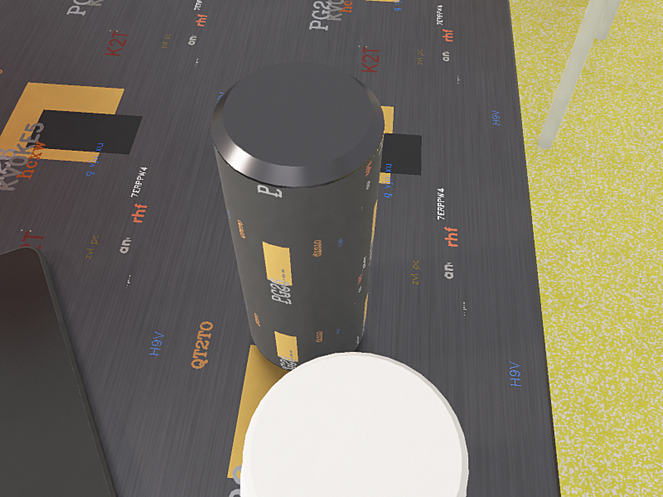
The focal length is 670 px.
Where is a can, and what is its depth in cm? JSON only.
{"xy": [301, 204], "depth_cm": 19.5}
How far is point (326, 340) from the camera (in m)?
0.27
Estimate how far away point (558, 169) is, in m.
1.26
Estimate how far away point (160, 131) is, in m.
0.38
